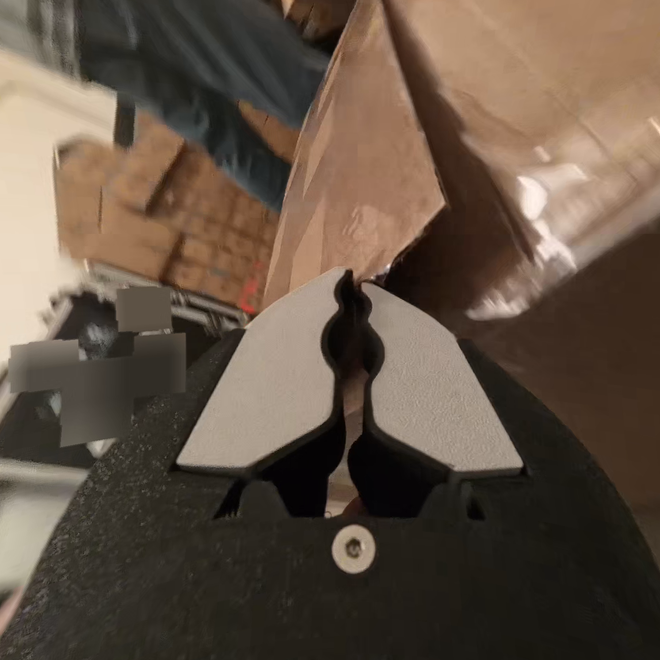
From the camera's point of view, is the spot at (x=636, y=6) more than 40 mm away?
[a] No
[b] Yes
b
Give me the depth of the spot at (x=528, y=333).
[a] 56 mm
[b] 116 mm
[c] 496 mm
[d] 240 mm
b
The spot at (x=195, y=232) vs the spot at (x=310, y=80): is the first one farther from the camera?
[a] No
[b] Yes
b
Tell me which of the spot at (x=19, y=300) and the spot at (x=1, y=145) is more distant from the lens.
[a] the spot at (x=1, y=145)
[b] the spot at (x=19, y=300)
a
